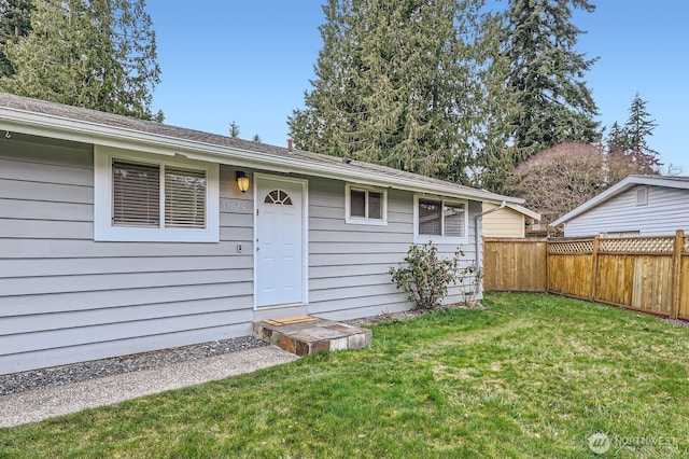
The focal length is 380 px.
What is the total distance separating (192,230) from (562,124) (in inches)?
809

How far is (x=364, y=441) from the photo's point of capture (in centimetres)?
243

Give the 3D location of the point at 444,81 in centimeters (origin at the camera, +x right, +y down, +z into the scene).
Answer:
(472, -702, 1802)

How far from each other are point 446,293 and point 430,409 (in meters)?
4.63

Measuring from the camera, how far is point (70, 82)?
44.2ft

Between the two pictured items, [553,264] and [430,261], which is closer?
[430,261]

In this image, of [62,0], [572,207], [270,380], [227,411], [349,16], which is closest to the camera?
[227,411]

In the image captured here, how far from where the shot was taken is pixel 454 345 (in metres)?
4.79

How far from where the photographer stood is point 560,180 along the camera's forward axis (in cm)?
1684

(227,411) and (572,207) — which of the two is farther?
(572,207)

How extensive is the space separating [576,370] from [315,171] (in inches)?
152

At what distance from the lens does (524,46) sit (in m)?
20.9

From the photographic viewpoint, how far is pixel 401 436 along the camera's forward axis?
2.49 m

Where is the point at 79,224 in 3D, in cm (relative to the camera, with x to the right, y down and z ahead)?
(-269, -5, 386)

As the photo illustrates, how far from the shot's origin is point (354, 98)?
19.3 meters

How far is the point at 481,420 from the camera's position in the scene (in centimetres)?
273

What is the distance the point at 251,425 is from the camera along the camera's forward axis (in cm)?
260

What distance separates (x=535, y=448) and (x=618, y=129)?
92.4ft

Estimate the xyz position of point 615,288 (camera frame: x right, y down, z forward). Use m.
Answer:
(5.72, 1.24, 8.03)

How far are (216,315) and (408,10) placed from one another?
61.0ft

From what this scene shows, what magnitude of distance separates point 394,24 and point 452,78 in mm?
3764

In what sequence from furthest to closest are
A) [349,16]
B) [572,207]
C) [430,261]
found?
[349,16]
[572,207]
[430,261]

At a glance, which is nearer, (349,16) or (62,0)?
(62,0)
